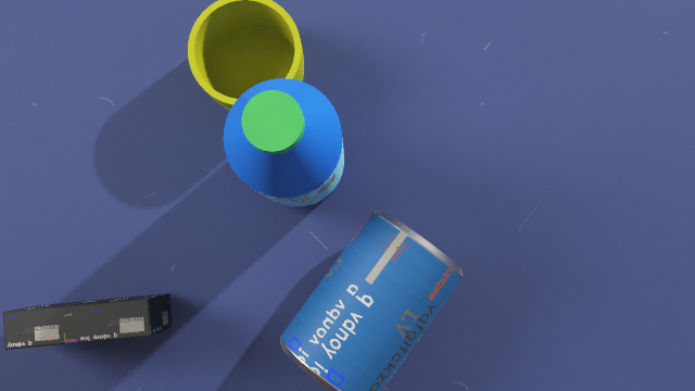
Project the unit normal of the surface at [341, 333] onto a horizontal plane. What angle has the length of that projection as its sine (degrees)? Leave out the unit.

12

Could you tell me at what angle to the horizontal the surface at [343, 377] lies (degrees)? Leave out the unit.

15

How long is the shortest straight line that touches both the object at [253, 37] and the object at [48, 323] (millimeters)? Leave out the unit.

134

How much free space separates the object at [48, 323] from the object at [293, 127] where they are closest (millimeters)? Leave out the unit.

97

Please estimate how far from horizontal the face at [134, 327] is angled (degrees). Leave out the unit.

0

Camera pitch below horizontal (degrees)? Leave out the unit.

86

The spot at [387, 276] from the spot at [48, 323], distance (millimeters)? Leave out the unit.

216

